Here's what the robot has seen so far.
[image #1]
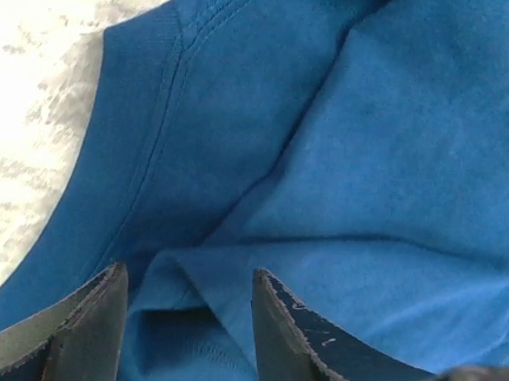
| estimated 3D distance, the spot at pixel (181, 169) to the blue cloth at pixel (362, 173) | 68 mm |
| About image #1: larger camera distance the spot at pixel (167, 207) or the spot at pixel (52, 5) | the spot at pixel (167, 207) |
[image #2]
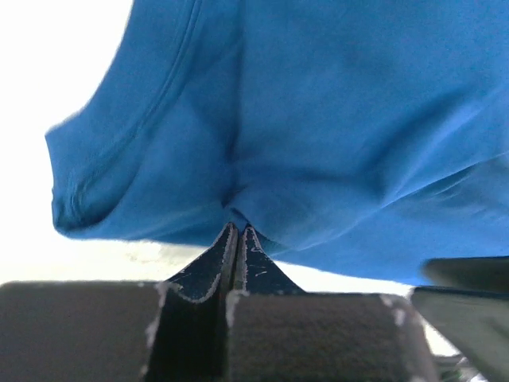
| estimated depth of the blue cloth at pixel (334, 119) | 172 mm |
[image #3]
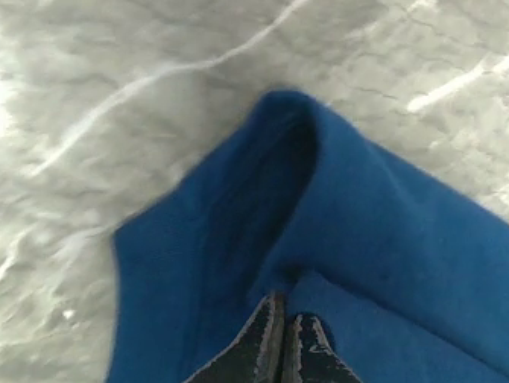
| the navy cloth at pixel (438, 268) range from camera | 183 mm |
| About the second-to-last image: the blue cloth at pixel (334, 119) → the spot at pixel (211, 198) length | 81 mm |
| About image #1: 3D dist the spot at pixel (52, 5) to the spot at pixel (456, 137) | 146 mm |
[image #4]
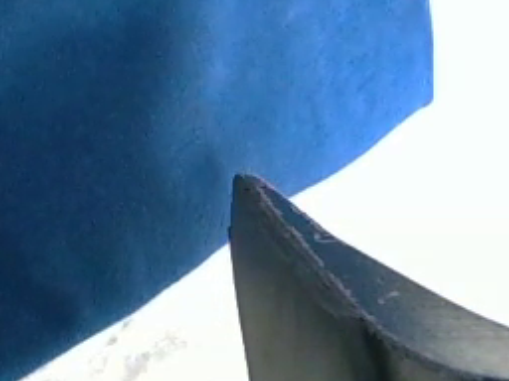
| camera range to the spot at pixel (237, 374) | 232 mm |
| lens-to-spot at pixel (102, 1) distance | 159 mm |
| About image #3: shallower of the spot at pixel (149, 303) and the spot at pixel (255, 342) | the spot at pixel (255, 342) |
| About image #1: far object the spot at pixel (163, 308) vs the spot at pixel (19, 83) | the spot at pixel (163, 308) |
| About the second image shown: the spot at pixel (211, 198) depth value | 169 mm |
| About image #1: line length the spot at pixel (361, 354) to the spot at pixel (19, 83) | 120 mm |
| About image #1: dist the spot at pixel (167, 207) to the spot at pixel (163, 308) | 38 mm |
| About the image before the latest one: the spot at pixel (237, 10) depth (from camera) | 150 mm |
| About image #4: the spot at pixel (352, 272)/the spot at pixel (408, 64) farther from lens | the spot at pixel (408, 64) |
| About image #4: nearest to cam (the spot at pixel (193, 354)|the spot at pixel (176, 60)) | the spot at pixel (176, 60) |
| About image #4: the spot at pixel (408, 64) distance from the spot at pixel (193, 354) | 105 mm |
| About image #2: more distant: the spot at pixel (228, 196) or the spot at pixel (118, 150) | the spot at pixel (228, 196) |
